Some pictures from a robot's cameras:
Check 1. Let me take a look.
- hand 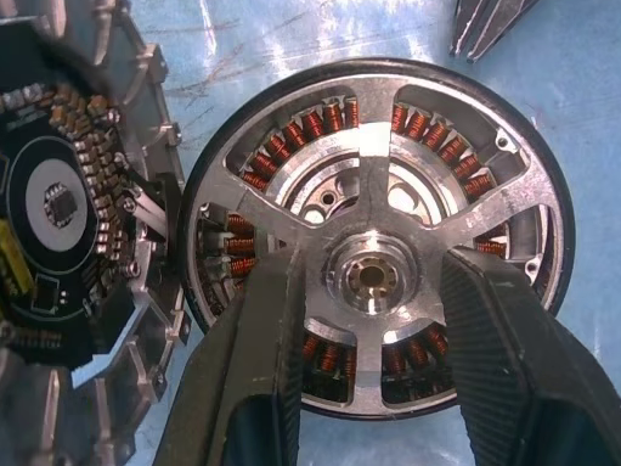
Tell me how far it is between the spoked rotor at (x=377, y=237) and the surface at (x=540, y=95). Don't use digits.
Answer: eight centimetres
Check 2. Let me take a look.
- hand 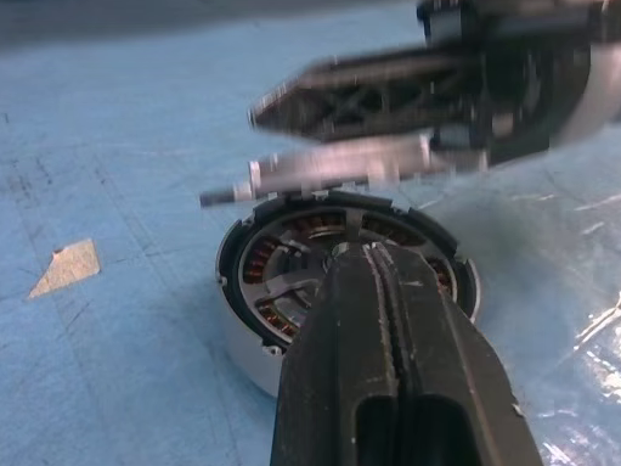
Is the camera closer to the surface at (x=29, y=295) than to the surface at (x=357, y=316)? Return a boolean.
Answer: false
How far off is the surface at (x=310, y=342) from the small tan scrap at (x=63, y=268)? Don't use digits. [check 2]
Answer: seventeen centimetres
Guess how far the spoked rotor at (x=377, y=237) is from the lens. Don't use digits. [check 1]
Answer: eleven centimetres
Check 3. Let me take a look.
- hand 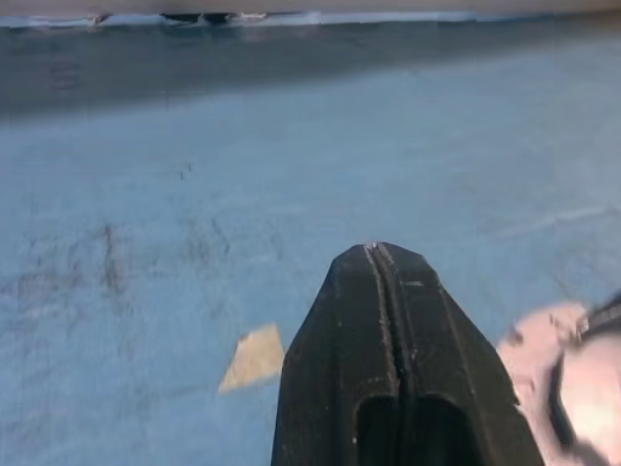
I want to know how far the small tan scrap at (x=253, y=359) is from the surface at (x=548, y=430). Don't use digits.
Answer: eleven centimetres
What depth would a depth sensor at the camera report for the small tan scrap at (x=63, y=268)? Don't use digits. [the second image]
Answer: twenty-one centimetres
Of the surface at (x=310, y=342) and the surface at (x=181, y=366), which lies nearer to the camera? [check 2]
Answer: the surface at (x=310, y=342)
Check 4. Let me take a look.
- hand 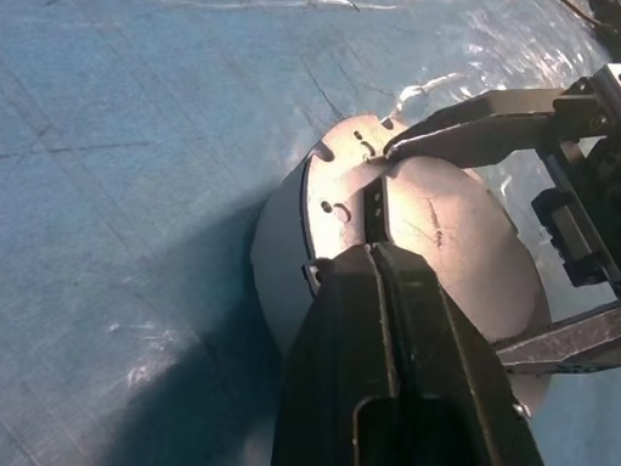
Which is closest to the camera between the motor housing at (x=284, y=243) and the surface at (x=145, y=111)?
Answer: the motor housing at (x=284, y=243)
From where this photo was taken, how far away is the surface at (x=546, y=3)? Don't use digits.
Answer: fifty-four centimetres
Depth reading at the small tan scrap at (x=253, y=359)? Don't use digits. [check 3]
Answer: nineteen centimetres
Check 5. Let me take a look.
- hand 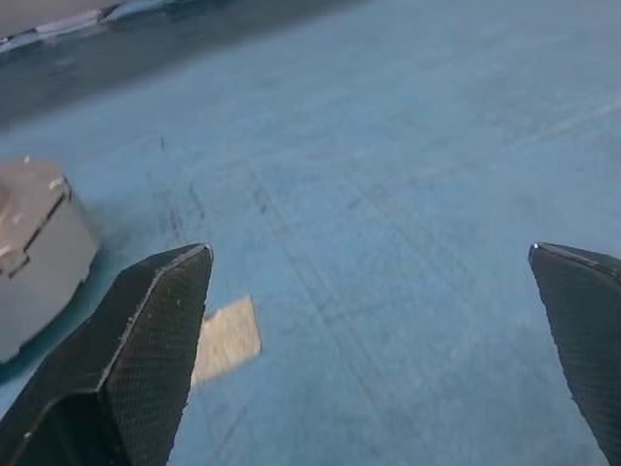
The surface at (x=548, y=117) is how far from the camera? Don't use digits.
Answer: twenty centimetres
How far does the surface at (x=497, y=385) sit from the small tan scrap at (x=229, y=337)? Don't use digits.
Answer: eight centimetres
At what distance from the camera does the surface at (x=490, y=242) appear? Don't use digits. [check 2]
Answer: twenty-three centimetres
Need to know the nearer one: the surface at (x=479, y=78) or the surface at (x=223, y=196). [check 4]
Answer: the surface at (x=223, y=196)
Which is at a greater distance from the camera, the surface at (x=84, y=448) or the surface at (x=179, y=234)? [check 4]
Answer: the surface at (x=179, y=234)
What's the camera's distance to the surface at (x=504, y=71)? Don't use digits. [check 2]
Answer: sixteen centimetres
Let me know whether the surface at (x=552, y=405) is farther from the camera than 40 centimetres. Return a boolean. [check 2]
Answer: false
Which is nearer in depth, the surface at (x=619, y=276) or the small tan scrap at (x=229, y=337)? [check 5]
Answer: the surface at (x=619, y=276)
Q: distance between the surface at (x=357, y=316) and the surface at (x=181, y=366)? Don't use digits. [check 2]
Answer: twelve centimetres
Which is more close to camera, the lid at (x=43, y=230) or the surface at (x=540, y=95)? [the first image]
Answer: the lid at (x=43, y=230)
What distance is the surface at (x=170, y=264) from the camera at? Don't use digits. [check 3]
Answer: twenty-four centimetres
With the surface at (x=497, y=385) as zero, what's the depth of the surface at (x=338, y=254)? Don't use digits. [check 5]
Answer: five centimetres
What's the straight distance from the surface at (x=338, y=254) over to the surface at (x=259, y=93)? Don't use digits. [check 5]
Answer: sixteen centimetres
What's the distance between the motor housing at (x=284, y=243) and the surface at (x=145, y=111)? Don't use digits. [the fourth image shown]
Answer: six centimetres
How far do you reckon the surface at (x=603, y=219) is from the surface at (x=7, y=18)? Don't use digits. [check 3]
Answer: sixty-two centimetres
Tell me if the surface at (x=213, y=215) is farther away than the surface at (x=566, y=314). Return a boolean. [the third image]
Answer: true
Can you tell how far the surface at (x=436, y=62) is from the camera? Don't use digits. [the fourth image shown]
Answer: twenty-eight centimetres
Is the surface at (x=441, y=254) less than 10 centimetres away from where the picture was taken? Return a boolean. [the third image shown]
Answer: false
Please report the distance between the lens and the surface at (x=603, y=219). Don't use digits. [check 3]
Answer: twenty-seven centimetres
